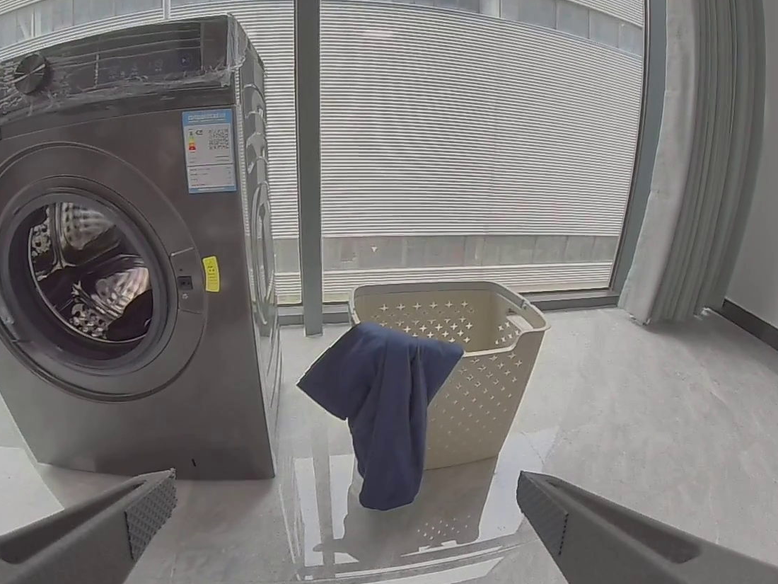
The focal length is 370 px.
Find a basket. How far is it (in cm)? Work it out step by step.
Pixel: (498, 327)
Edge pixels: (447, 281), (455, 464)
Size in the image = √((455 - 447)² + (464 - 281)²) = 183 px
Actual size ≈ 41.4 cm
Distance = focal length · actual size / size in the image = 370 · 41.4 / 183 = 83.7 cm
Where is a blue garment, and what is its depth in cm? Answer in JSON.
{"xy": [380, 376], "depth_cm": 57.6}
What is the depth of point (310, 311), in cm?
127.2
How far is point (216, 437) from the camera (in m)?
0.652
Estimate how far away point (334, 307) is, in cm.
138.7
